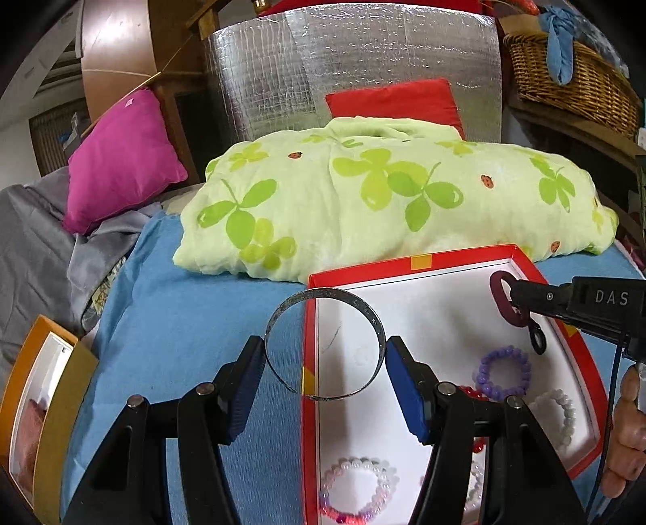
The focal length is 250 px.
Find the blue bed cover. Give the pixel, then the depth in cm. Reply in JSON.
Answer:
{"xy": [194, 314], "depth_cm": 30.1}

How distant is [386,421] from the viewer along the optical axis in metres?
0.167

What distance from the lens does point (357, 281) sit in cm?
27.7

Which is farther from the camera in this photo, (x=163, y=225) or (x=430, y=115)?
(x=430, y=115)

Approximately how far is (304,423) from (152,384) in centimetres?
20.0

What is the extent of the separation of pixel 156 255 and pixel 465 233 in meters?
0.492

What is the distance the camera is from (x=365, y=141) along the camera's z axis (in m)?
0.352

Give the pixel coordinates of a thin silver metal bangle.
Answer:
(323, 343)

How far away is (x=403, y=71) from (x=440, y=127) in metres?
0.327

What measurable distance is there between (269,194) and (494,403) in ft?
0.927

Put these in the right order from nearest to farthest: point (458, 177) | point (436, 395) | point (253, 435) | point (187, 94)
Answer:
point (436, 395)
point (253, 435)
point (458, 177)
point (187, 94)

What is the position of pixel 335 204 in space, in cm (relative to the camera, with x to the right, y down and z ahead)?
(1.4, -8.2, 27.0)

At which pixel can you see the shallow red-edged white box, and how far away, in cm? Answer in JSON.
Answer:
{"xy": [444, 258], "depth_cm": 26.1}

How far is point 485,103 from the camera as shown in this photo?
0.553 m

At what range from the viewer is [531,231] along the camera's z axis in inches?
9.13

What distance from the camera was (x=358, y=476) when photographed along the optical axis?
0.137m

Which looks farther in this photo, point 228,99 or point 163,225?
point 228,99

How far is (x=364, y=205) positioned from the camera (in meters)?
0.266

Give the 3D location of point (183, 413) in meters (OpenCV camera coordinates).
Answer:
(-0.044, 0.043, 0.061)

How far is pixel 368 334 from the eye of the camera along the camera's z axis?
0.764ft
